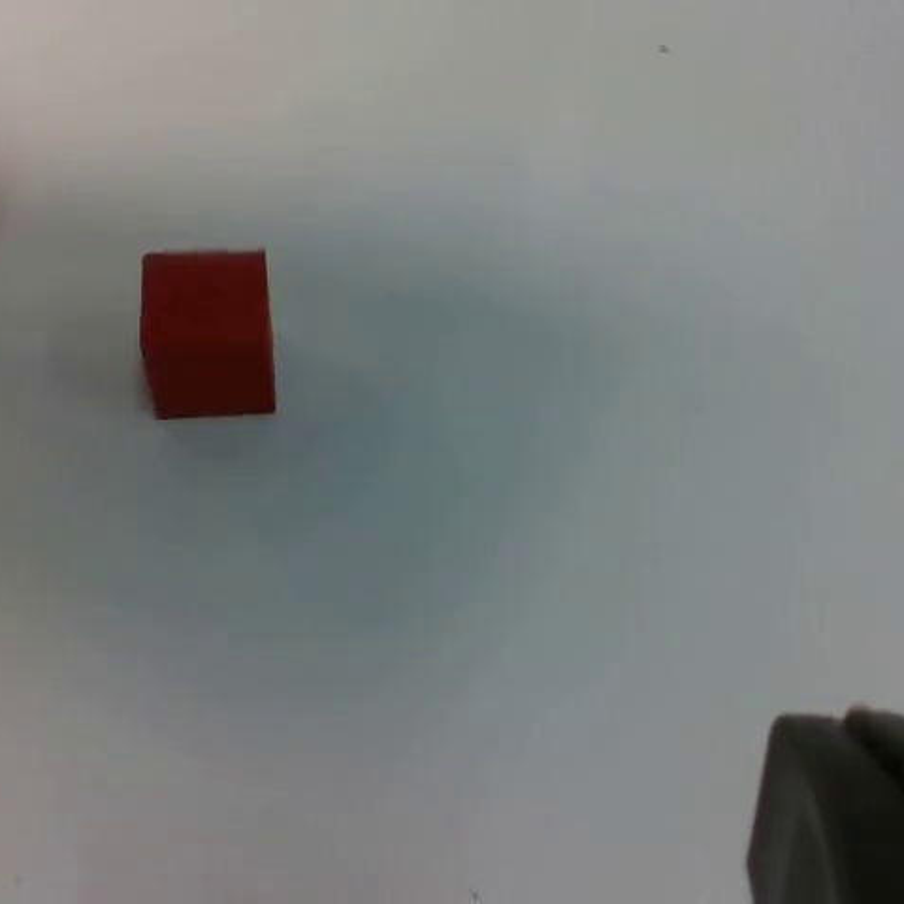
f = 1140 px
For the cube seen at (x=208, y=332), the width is 4.9 cm.
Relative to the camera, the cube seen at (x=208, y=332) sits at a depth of 43.6 cm.
